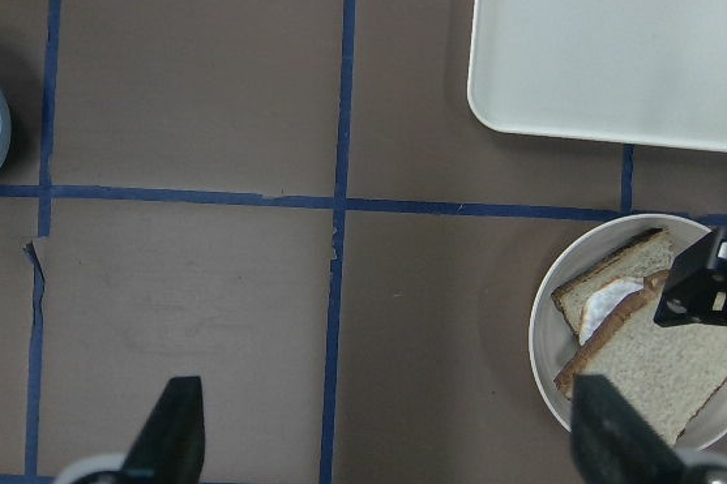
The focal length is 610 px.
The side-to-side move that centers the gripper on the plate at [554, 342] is 16.6 centimeters right.
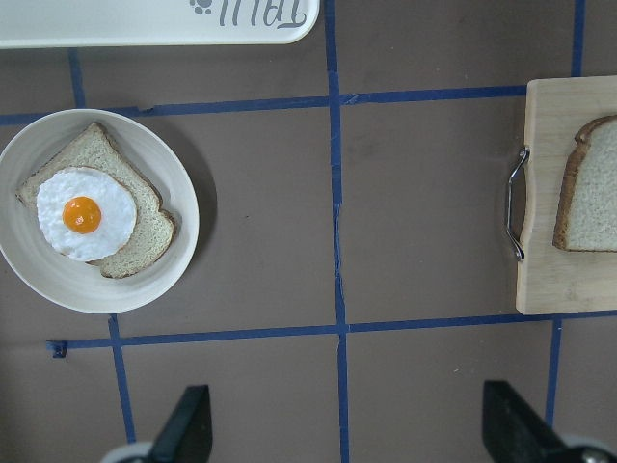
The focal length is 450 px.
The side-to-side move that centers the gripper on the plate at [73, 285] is 25.3 centimeters left.
